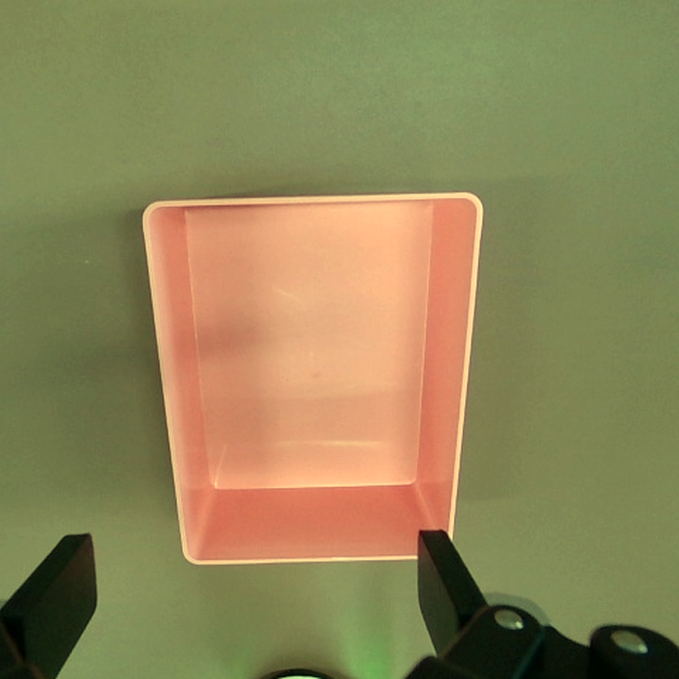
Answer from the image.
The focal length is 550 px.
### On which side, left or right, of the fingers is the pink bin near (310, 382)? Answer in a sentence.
In the photo, the pink bin near (310, 382) is found to the right of the gripper.

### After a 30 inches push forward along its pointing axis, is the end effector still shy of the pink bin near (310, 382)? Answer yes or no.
No

